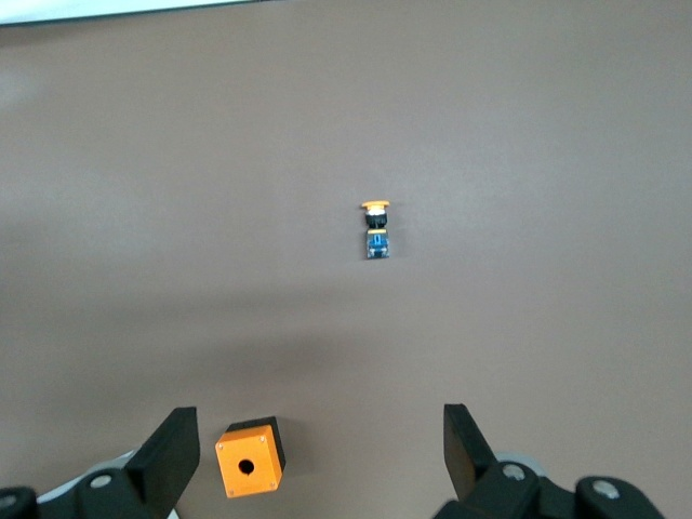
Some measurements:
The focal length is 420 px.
* **the spot at x=119, y=283 range from camera (millimetres):** 623
* **the spot at x=536, y=397 camera depth (millimetres):** 599
* **camera depth of the spot at x=167, y=181 (millimetres):** 609
* **camera-to-spot at x=520, y=271 distance (millimetres):** 589
* **depth of the spot at x=640, y=39 (millimetres):** 559
* **sensor-to-spot at x=436, y=291 distance (millimetres):** 598
